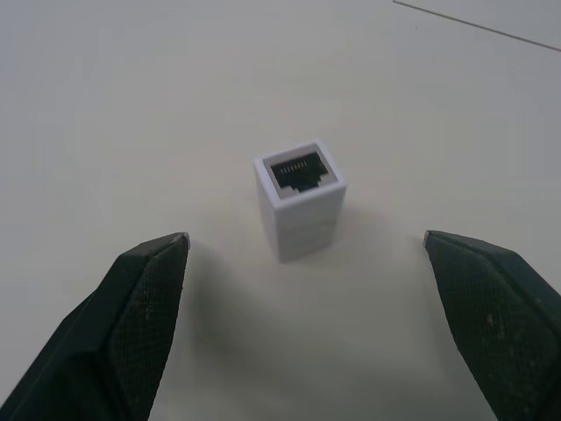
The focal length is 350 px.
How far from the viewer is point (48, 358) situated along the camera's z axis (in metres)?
0.056

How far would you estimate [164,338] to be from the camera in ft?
0.258

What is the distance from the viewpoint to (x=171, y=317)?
8.4 centimetres

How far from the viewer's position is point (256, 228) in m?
0.120

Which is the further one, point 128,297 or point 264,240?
point 264,240

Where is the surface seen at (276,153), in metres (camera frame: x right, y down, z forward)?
(-0.001, -0.017, 0.099)

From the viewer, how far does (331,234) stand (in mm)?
110

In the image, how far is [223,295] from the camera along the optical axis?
10.8 cm

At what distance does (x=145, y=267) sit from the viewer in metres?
0.070

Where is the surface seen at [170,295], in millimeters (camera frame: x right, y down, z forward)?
(-27, 20, 84)

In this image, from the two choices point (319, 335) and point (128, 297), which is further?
point (319, 335)

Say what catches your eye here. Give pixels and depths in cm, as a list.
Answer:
- white coupler (300, 199): 9.0 cm

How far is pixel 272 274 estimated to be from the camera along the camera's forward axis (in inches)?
4.43

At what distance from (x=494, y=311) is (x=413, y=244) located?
2.02 inches
